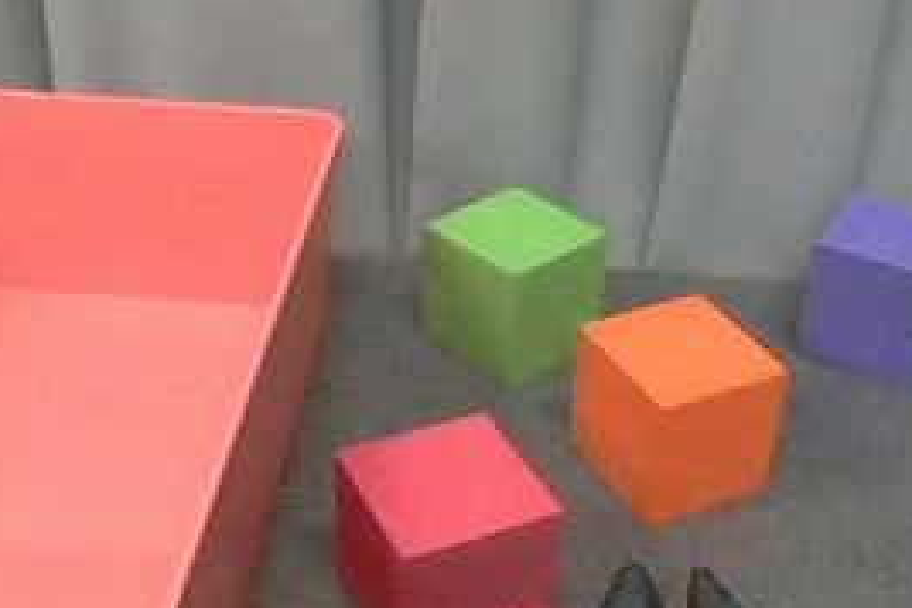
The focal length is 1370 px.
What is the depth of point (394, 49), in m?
0.678
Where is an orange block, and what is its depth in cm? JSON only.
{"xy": [678, 391], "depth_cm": 52.0}
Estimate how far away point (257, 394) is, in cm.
44.8
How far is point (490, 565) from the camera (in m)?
0.455
